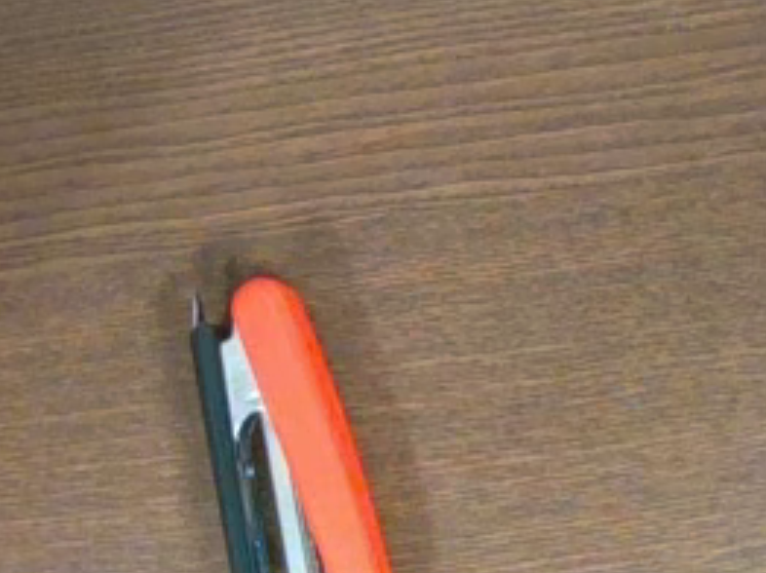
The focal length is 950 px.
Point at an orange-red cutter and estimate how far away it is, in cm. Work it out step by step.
Location: (311, 565)
Edges: (216, 489), (357, 461)
Size in the image = √((357 - 216)² + (489 - 461)²) = 144 px
Real size ≈ 4.0 cm
Distance = focal length × real size / size in the image = 950 × 4.0 / 144 = 26.4 cm
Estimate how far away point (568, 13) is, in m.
0.28
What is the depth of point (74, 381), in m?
0.28
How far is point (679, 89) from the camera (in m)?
0.28
